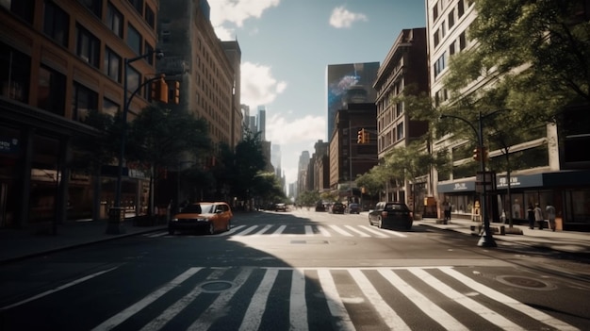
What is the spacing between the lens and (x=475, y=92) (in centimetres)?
2070

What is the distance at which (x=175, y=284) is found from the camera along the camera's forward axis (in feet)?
24.1

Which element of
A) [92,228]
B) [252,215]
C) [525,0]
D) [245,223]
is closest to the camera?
[525,0]

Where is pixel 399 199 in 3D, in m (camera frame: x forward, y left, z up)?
(58.81, -17.10, -5.57)

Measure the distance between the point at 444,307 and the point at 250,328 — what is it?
10.5 feet

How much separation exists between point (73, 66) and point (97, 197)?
31.5ft

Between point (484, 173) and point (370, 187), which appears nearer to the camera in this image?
point (484, 173)

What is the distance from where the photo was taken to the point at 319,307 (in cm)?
571

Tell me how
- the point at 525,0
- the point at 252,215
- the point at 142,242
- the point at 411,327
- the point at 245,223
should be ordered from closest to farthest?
the point at 411,327, the point at 525,0, the point at 142,242, the point at 245,223, the point at 252,215

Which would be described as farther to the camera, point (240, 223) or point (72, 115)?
point (240, 223)

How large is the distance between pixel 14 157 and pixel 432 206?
116 ft

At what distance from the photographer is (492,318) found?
17.3ft

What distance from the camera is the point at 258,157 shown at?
6184 centimetres

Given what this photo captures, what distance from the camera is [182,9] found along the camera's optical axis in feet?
181

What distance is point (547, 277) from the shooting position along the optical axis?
8.25 metres

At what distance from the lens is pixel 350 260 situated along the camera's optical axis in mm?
10445

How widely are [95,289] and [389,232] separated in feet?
53.9

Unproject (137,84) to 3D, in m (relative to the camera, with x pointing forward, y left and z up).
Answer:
(33.81, 14.90, 7.65)

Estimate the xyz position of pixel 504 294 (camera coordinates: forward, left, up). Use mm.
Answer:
(6637, -3886, -2393)

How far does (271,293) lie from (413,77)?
51.9 m

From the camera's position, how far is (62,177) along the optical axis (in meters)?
23.3

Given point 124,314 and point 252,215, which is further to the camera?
point 252,215

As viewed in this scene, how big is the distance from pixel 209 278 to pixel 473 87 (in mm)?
31224
